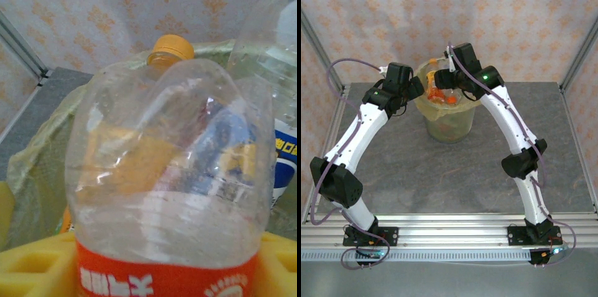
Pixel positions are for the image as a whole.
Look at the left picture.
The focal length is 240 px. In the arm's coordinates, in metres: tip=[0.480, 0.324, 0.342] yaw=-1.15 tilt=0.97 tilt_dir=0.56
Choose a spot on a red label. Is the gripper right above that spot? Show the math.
Red label: at (170, 278)
Spot straight below the gripper: (167, 237)
Offset right in the image ≈ 0.008 m
Offset up in the image ≈ -0.014 m
Image right, in the arm's axes = (cos(yaw), sin(yaw)) = (cos(-1.15), sin(-1.15)) = (0.408, -0.913)
Image up, in the arm's axes = (-sin(yaw), cos(yaw)) = (0.913, 0.408)
Move = offset right × image right + offset up × image up = 0.008 × (0.408, -0.913) + (-0.014) × (0.913, 0.408) = (-0.010, -0.013) m
Goal = tip + move = (0.480, 0.324) + (-0.010, -0.013) = (0.470, 0.311) m
Distance to move = √((-0.010)² + (-0.013)²) = 0.016 m
Lined up (within 0.02 m)? 0.016 < 0.02, so yes
